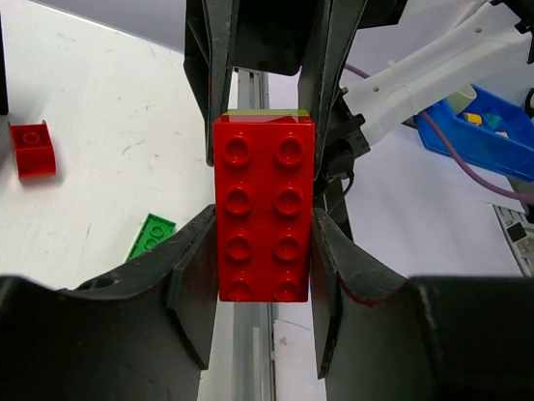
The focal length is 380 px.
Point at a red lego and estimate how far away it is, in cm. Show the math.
Pixel: (264, 152)
Edges: (216, 206), (311, 206)
Size in pixels = 311 - 216 = 95 px
Actual size ~ 3.1 cm
Depth = focal length * actual size / size in pixels = 380 * 3.1 / 95 = 12.4 cm
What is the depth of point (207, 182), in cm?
48.1
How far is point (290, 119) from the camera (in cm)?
12.4
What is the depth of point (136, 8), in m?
0.61
